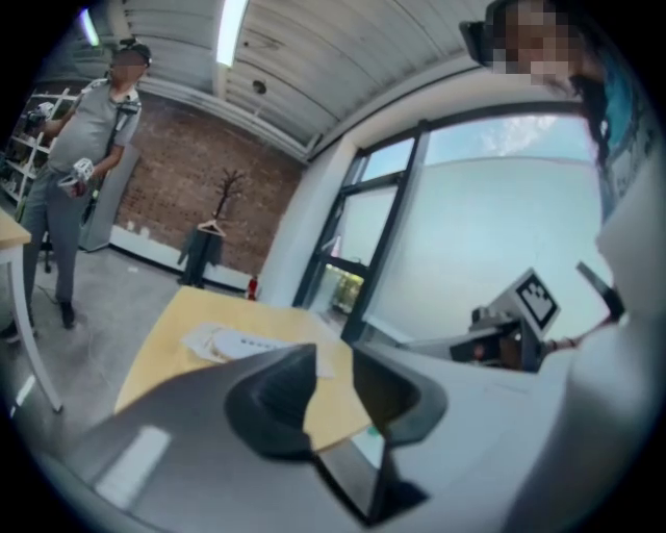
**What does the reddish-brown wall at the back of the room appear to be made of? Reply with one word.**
Brick

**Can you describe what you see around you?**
I'm in a room with large windows, a brick wall and a ceiling with strip lights, looking past my dark gripper jaws at a light wooden table with some white items on it. A person in grey clothes and a dark cap stands on the left wearing devices on their hands, and another person is partly visible at the top right. A coat stand with a hanger and dark clothing is by the brick wall.

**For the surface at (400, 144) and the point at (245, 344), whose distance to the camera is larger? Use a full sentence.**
Of the surface at (400, 144) and the point at (245, 344), the more distant from the viewpoint is the surface at (400, 144).

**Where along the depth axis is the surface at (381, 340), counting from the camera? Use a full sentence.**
Looking through the camera, the surface at (381, 340) is about 0.98 m away.

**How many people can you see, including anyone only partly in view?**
I can see two people.

